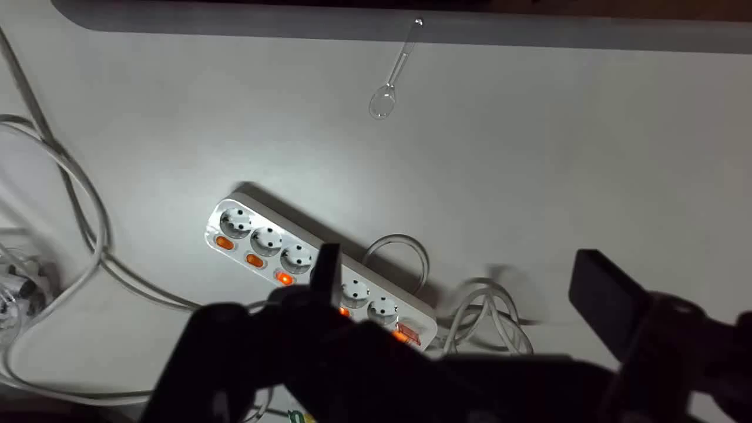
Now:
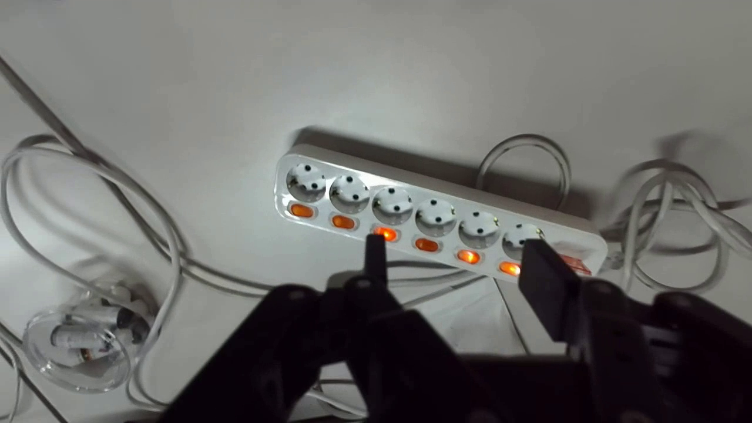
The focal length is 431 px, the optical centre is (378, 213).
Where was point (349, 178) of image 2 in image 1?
[269, 229]
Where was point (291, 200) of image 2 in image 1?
[219, 232]
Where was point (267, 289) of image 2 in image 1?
[171, 298]
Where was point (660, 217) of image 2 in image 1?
[480, 318]
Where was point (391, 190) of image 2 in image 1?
[299, 247]
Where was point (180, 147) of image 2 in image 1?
[139, 164]
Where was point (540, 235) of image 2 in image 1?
[396, 309]
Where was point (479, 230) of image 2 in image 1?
[354, 294]
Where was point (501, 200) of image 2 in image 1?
[375, 277]
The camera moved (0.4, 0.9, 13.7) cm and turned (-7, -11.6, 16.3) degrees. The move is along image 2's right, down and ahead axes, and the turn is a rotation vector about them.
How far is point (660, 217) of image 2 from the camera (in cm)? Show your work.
In image 1: (480, 318)
Lens distortion: small
Corrected for the turn = (480, 318) rotated by (7, 11.6, -16.3) degrees = (594, 223)
Shift in x = 594 - 660 = -66 px
Pixels from centre = 594 - 378 = 216 px
Depth = (focal length * move right - pixels from centre * move ahead) / shift = (431 * 0.4 - 216 * 13.7) / (-66) = (172.4 - 2959.2) / (-66) = -2786.8 / (-66) = 42.2 cm
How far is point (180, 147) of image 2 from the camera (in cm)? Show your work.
In image 1: (139, 164)
Lens distortion: small
Corrected for the turn = (139, 164) rotated by (7, 11.6, -16.3) degrees = (229, 170)
Shift in x = 229 - 180 = 49 px
Pixels from centre = 229 - 378 = -149 px
Depth = (focal length * move right - pixels from centre * move ahead) / shift = (431 * 0.4 - (-149) * 13.7) / 49 = (172.4 - (-2041.3)) / 49 = 2213.7 / 49 = 45.2 cm
